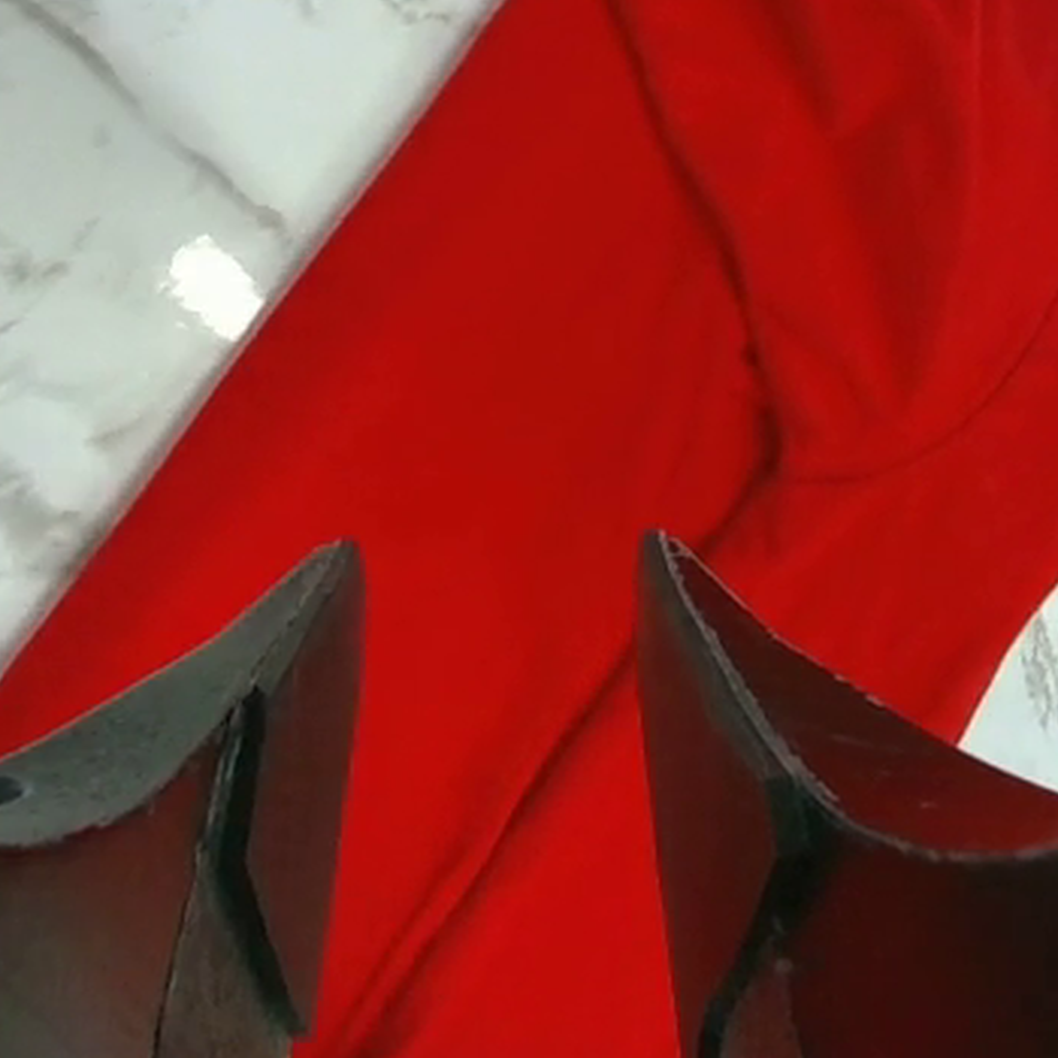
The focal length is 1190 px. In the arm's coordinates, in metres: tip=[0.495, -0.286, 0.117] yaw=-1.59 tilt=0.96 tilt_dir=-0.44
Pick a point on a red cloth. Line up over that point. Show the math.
Red cloth: at (820, 234)
Going straight down, the gripper lands at: (252, 499)
Error right in the picture ≈ 0.147 m
Error up in the picture ≈ 0.060 m
Picture right, in the arm's axes = (cos(yaw), sin(yaw)) = (cos(-1.59), sin(-1.59)) = (-0.019, -1.000)
Picture up, in the arm's axes = (-sin(yaw), cos(yaw)) = (1.000, -0.019)
Move = error right · picture right + error up · picture up = 0.147 · (-0.019, -1.000) + 0.060 · (1.000, -0.019) = (0.057, -0.148) m
Goal = tip + move = (0.495, -0.286) + (0.057, -0.148) = (0.552, -0.434) m
Length of the move = √(0.057² + (-0.148)²) = 0.159 m
Lined up before the move (within 0.02 m)? 0.159 ≥ 0.02, so no
